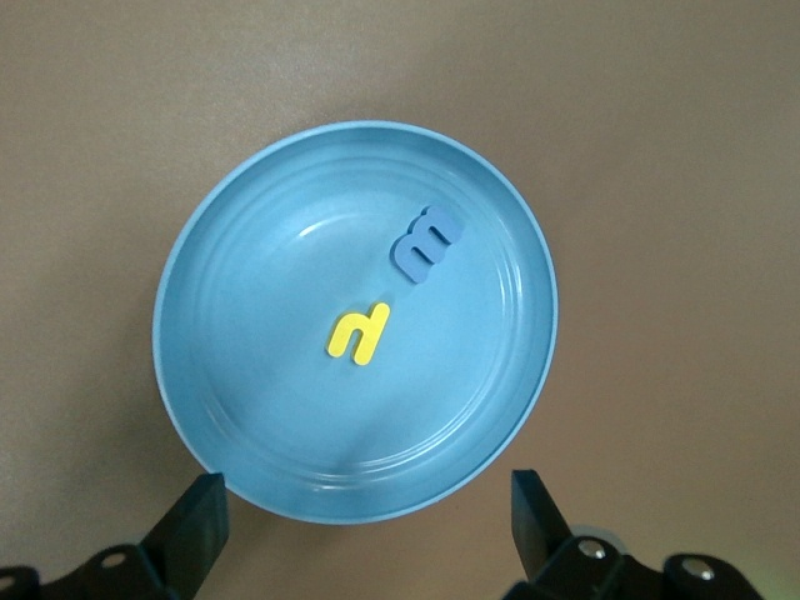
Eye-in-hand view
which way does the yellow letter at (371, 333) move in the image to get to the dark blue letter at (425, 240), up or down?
Up

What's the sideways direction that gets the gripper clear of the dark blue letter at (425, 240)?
Left

